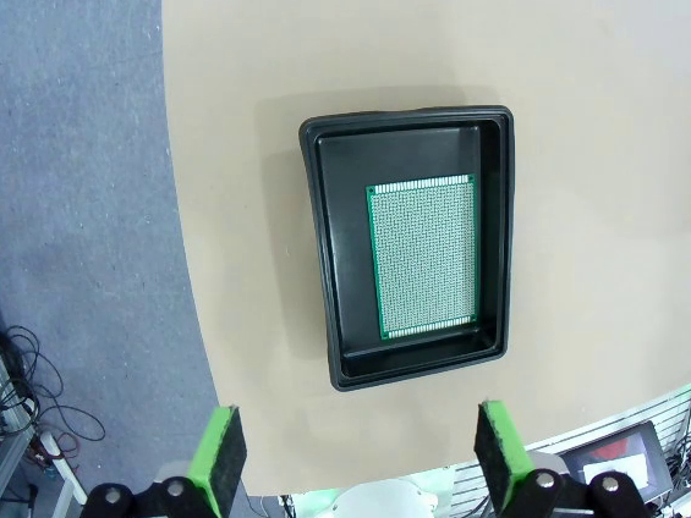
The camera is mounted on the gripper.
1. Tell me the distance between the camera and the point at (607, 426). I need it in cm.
64.0 cm
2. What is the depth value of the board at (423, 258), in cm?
32.0 cm
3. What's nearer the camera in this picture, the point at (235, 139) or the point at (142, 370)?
the point at (235, 139)
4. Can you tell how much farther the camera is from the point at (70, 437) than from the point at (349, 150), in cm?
102.9 cm
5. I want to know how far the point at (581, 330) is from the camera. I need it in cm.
37.4 cm
